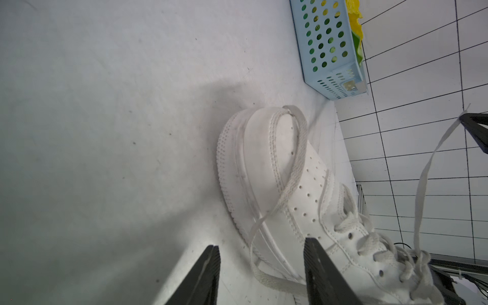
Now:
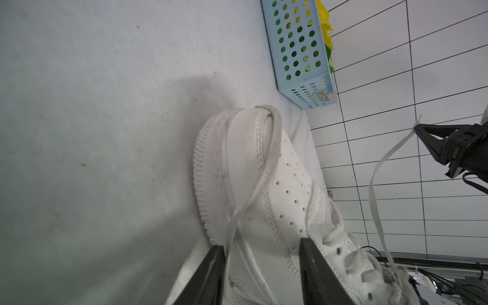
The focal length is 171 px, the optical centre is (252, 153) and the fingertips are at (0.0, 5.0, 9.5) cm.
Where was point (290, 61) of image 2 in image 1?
[316, 53]
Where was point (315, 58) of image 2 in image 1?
[341, 48]
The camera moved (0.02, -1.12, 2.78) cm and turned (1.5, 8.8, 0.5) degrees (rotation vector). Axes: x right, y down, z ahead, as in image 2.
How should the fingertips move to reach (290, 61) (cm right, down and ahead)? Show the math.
Match in image 1: (316, 53)
Lens distortion: small
Without the rotation = (316, 53) rotated by (-1.5, -8.8, -0.5) degrees = (286, 63)
Parallax in x = 286 - 290 = -4 px, too small to triangulate
Estimated depth ≈ 26.8 cm
Right of the camera ≈ 5.9 cm
Down from the camera ≈ -13.5 cm
From the fingertips = (right, down, depth) - fingertips = (5.9, -13.5, 26.8) - (0.0, 5.0, 9.5) = (5.9, -18.5, 17.3) cm
Is that point where the fingertips would close? no
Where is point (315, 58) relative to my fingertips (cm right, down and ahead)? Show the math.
Match in image 1: (341, 48)
Lens distortion: small
Without the rotation = (341, 48) rotated by (-1.5, -8.8, -0.5) degrees = (308, 60)
Parallax in x = 308 - 315 = -7 px, too small to triangulate
Estimated depth ≈ 24.9 cm
Right of the camera ≈ 9.1 cm
Down from the camera ≈ -13.0 cm
From the fingertips = (right, down, depth) - fingertips = (9.1, -13.0, 24.9) - (0.0, 5.0, 9.5) = (9.1, -18.0, 15.4) cm
Is that point where the fingertips would close? no
